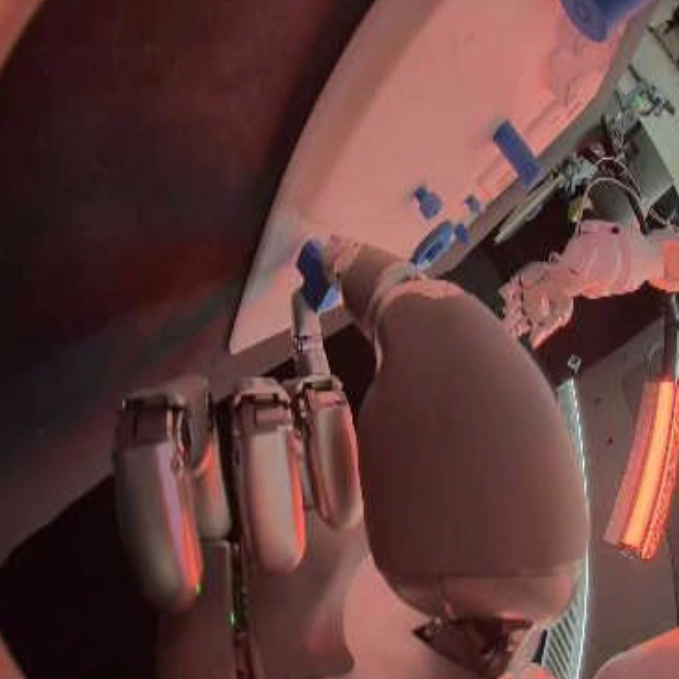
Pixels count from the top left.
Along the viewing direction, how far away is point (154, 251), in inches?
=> around 3.1 in
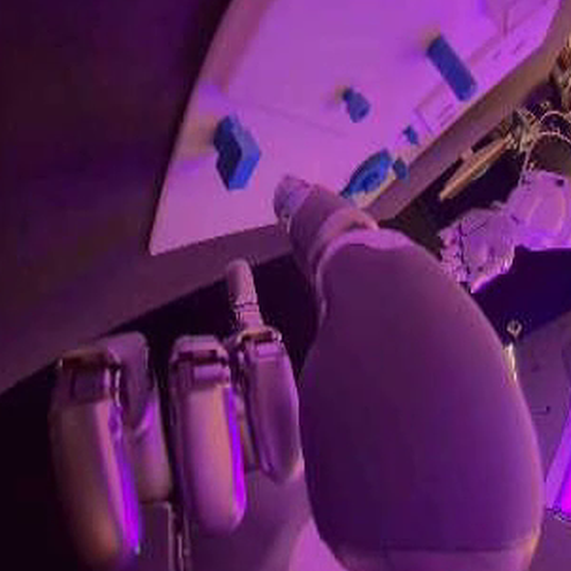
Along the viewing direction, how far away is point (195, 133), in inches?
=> around 4.7 in
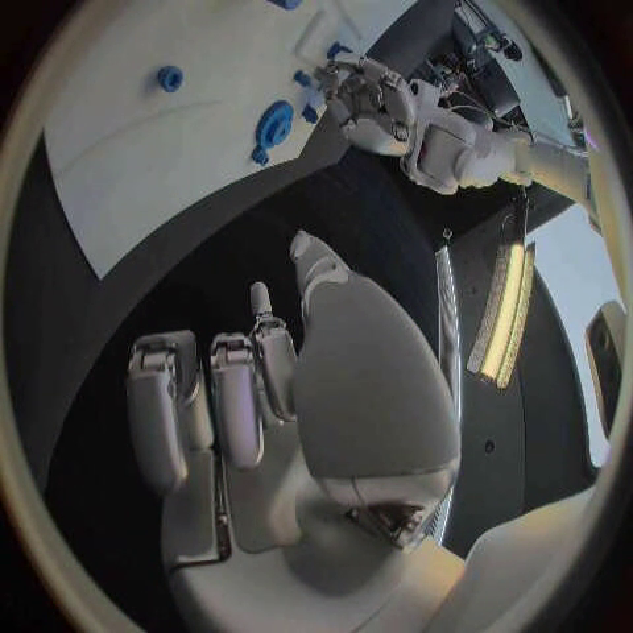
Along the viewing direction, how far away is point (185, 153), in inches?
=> around 4.6 in
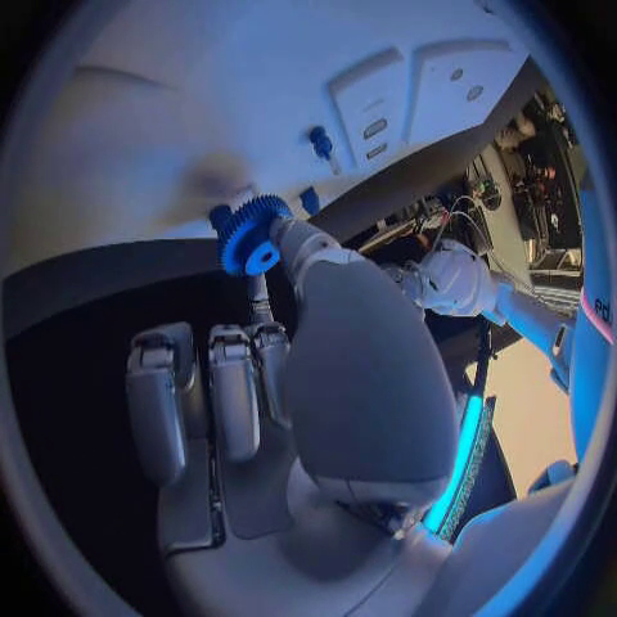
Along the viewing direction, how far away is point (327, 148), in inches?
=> around 4.4 in
